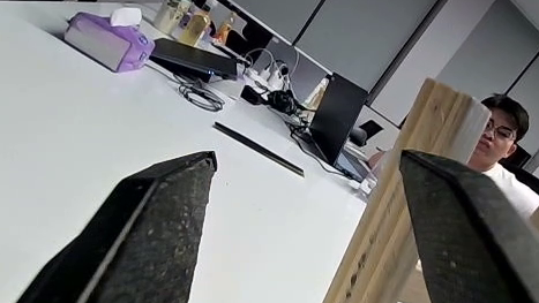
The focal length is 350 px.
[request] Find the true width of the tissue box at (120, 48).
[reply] It's about 6.2 centimetres across.
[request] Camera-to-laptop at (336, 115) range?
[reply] 103.6 centimetres, roughly.
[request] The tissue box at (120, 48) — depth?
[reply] 55.6 centimetres or so.
